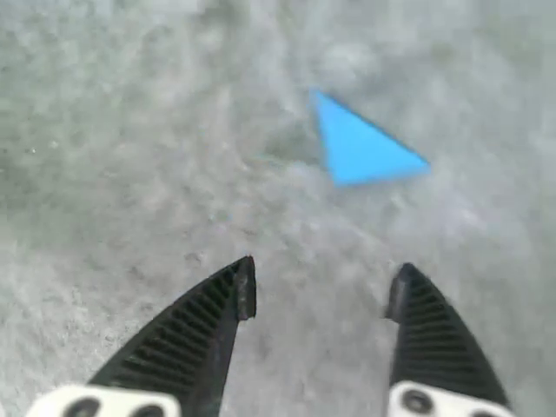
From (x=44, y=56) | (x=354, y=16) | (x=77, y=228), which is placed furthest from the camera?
(x=77, y=228)

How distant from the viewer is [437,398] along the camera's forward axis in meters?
0.072

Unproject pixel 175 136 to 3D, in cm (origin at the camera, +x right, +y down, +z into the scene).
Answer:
(-4.5, -3.0, 16.1)

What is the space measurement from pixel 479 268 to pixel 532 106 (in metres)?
0.064

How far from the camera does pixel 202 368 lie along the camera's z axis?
0.086 metres

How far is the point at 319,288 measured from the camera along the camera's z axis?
178 millimetres

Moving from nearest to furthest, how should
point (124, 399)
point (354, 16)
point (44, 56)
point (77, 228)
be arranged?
point (124, 399) → point (354, 16) → point (44, 56) → point (77, 228)

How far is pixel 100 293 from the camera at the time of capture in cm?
20.5

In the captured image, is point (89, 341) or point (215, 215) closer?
point (215, 215)

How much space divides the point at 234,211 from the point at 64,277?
106 mm

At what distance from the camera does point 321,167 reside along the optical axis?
15.4 cm

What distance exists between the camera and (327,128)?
145mm

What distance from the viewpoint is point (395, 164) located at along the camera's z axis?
0.143 m

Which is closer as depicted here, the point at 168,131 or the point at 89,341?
the point at 168,131

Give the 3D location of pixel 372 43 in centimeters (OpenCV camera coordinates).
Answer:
(2.9, -5.6, 13.3)

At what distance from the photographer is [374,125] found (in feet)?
0.467

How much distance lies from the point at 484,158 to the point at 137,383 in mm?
130

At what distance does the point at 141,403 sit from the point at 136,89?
12.3 centimetres

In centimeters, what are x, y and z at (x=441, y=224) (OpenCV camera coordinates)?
(6.1, 0.6, 15.4)

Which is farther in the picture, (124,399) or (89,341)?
(89,341)

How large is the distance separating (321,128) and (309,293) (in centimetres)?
7.6

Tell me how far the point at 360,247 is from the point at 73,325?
16.7 cm

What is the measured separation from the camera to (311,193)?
0.522 feet
